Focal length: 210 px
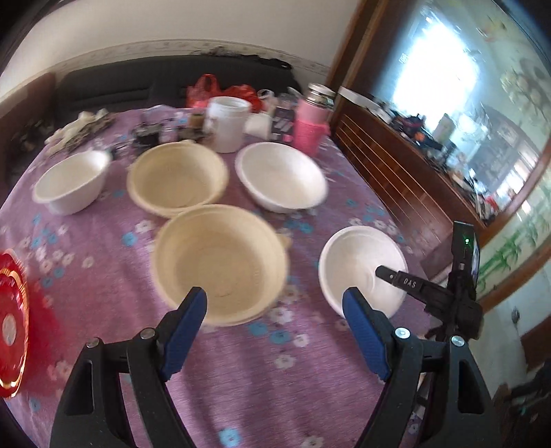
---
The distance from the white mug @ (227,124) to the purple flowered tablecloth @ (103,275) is 33.8 centimeters.
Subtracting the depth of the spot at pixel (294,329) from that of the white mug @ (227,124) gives 14.1 centimeters.
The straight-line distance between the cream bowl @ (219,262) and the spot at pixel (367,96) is 152.6 centimeters.
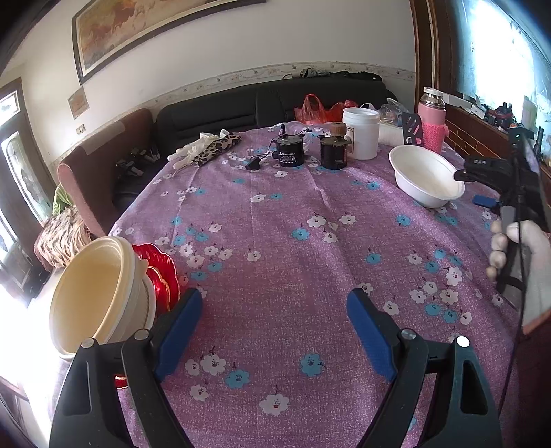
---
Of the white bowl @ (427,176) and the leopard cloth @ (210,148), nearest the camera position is the white bowl.
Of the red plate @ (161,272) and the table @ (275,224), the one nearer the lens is the red plate.
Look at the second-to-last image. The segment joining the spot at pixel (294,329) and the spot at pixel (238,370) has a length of 8.0 centimeters.
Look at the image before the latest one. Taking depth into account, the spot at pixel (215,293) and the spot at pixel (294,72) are 180.9 centimeters apart.
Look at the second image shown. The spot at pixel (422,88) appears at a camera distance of 102.7 centimeters.
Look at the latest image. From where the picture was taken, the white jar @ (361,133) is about 38.2 centimeters away.
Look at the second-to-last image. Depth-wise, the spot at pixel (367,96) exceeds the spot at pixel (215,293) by 93.8 centimeters.
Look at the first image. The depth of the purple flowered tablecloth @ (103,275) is 19.0 centimeters.
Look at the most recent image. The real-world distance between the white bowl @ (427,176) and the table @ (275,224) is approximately 31.4 centimeters.
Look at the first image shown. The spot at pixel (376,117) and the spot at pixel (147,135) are 112.7 centimeters apart.
